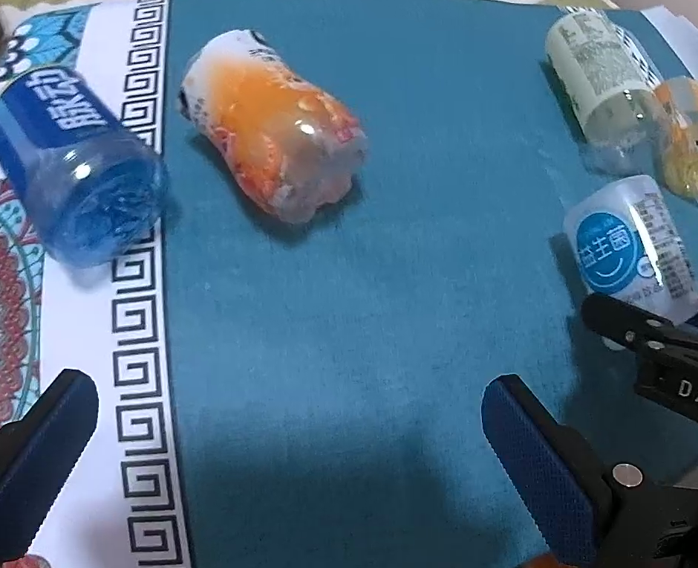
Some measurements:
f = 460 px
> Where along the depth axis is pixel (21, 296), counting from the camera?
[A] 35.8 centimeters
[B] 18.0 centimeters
[B]
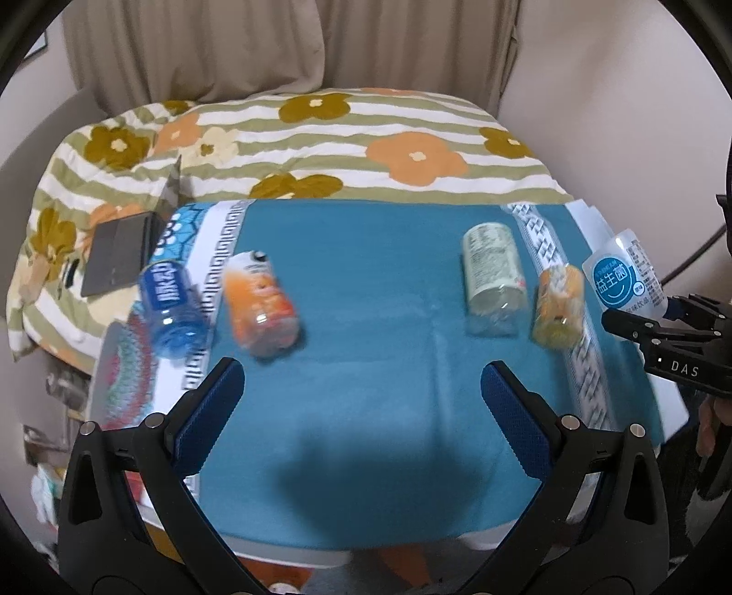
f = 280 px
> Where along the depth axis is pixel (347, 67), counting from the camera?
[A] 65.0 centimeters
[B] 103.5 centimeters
[B]
